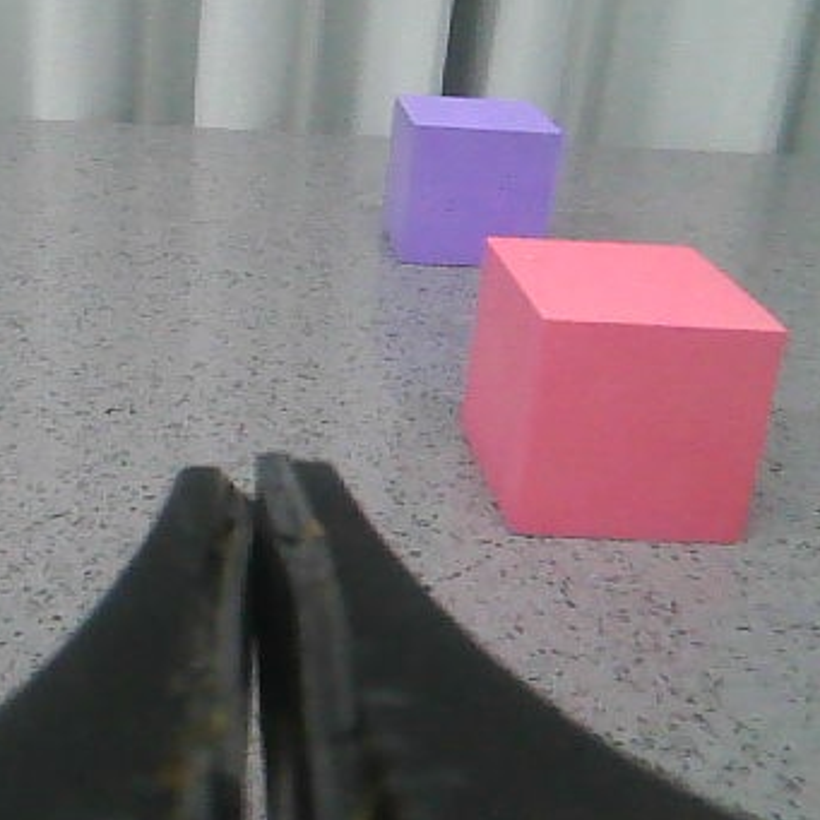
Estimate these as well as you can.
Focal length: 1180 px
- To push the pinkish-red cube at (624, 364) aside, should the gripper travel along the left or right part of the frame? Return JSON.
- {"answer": "right"}
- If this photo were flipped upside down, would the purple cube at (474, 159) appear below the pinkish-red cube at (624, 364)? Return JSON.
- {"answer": "yes"}
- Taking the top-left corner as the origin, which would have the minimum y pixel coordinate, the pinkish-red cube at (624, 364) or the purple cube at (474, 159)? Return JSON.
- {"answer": "the purple cube"}
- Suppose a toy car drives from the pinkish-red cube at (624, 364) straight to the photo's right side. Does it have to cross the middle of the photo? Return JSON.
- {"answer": "no"}
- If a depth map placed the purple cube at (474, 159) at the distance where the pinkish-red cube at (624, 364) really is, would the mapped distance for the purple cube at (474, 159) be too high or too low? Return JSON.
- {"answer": "too low"}
